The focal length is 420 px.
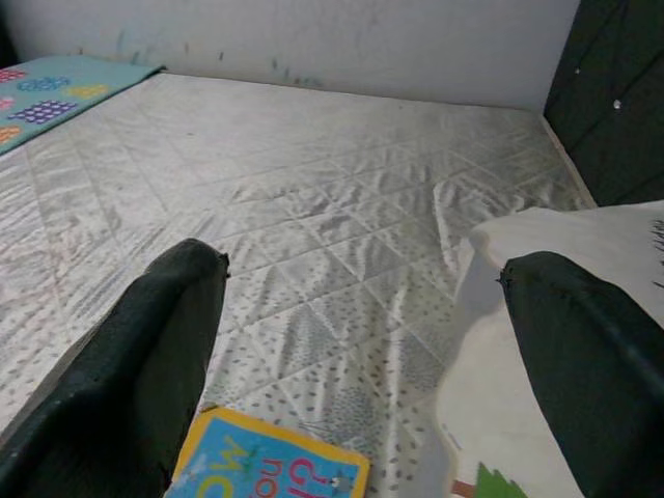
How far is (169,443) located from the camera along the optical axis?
0.071 meters

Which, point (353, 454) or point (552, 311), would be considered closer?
point (552, 311)

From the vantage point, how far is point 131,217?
73.3 centimetres

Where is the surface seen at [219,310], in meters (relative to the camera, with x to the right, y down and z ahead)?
(-0.026, 0.015, 0.099)

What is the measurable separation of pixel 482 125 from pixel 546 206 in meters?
0.392

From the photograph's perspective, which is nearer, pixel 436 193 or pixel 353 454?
pixel 353 454

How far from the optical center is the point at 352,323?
0.564 m

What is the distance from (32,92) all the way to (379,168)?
1019mm

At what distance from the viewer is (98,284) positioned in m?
0.600

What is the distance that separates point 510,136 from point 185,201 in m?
0.797

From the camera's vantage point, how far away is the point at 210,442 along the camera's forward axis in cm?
42.2

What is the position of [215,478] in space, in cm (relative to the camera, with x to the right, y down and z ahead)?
(-11.0, 21.7, 39.6)

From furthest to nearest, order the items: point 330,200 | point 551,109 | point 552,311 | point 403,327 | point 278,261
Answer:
point 551,109 → point 330,200 → point 278,261 → point 403,327 → point 552,311

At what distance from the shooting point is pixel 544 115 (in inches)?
46.28

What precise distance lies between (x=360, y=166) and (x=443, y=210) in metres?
0.219

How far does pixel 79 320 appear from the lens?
1.795ft

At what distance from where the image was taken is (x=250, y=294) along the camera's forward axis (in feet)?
1.953

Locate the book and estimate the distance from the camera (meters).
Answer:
(271, 466), 0.408 meters
